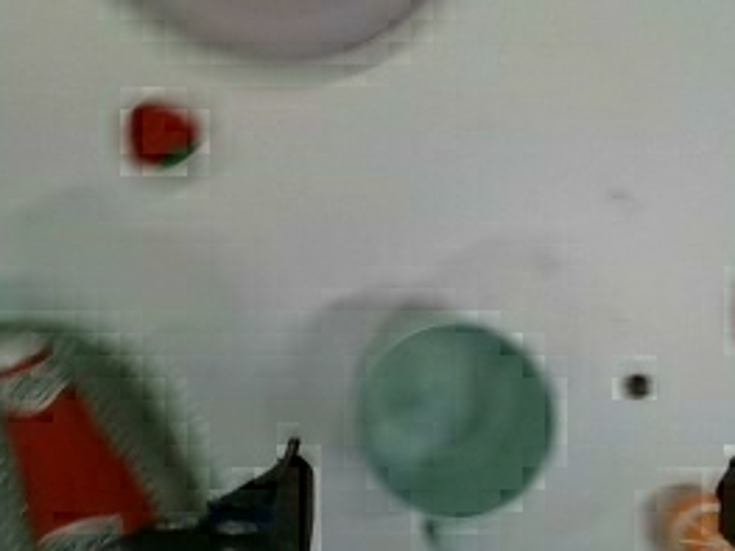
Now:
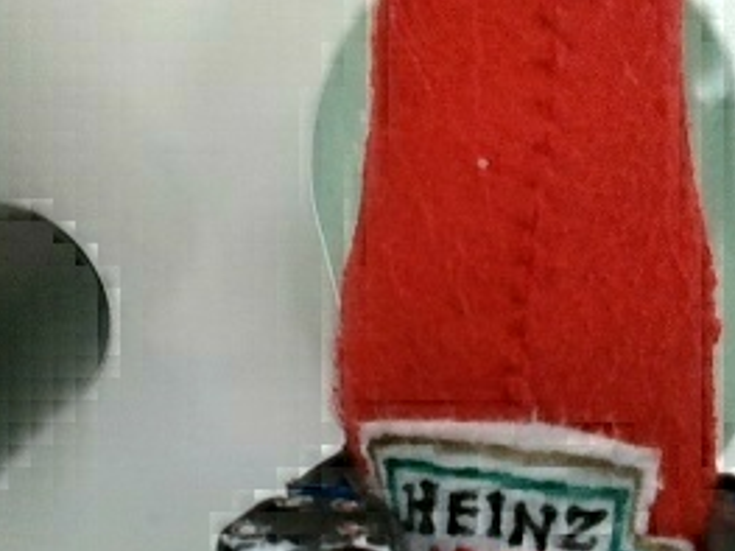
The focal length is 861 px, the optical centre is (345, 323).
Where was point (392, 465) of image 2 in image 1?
moved
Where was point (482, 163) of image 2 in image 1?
out of view
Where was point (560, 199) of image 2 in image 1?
out of view
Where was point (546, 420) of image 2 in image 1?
out of view
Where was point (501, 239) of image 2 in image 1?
out of view
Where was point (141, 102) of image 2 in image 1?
out of view
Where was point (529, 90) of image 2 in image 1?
out of view
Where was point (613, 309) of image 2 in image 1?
out of view
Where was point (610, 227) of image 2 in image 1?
out of view
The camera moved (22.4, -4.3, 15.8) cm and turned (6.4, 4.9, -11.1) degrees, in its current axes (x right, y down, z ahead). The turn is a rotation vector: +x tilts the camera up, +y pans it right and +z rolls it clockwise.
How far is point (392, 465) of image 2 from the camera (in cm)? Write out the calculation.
In image 1: it moved, so can't triangulate
Depth ≈ 13.1 cm
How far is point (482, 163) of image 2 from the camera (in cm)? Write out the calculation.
In image 1: out of view, so can't triangulate
Depth ≈ 13.4 cm
